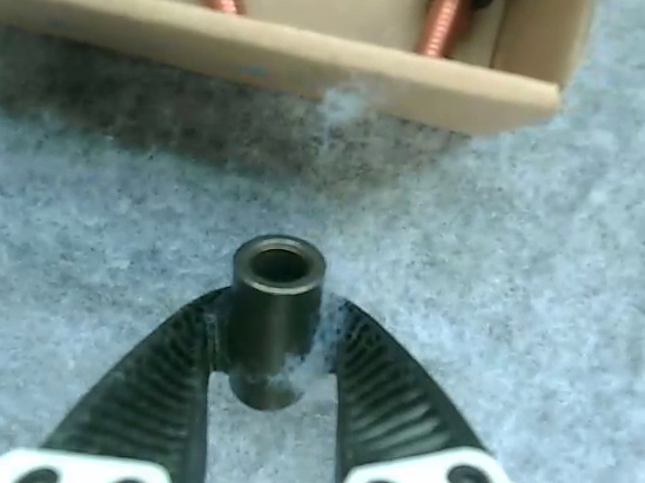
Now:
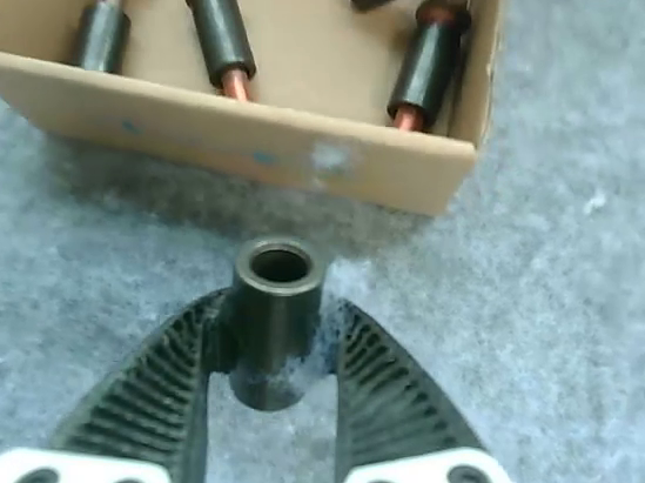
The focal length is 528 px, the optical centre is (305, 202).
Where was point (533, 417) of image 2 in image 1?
[563, 370]
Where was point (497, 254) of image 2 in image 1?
[547, 182]
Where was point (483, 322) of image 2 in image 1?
[520, 266]
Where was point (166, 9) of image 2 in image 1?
out of view
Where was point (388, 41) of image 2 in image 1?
out of view
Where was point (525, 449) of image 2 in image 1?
[549, 404]
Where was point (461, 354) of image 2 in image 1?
[489, 304]
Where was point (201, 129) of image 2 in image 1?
[156, 40]
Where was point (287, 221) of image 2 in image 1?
[283, 141]
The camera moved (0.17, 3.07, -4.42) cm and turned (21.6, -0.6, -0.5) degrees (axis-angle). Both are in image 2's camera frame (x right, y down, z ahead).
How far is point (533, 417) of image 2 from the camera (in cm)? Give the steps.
Match in image 1: (563, 370)
Lens distortion: small
With the camera's turn undone = (563, 370) rotated by (-21.6, 0.6, 0.5) degrees = (628, 639)
Disparity in y = 639 - 417 = 222 px
Pixels from centre = 639 - 202 = 437 px
Depth = (focal length · move down - pixels from centre · move ahead) / disparity = (528 · 3.07 - 437 · (-4.42)) / 222 = (1620.96 - (-1931.54)) / 222 = 3552.5 / 222 = 16.0 cm
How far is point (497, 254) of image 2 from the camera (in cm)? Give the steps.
Match in image 1: (547, 182)
Lens distortion: small
With the camera's turn undone = (547, 182) rotated by (-21.6, 0.6, 0.5) degrees = (568, 391)
Disparity in y = 391 - 254 = 137 px
Pixels from centre = 391 - 202 = 189 px
Depth = (focal length · move down - pixels from centre · move ahead) / disparity = (528 · 3.07 - 189 · (-4.42)) / 137 = (1620.96 - (-835.38)) / 137 = 2456.34 / 137 = 17.9 cm
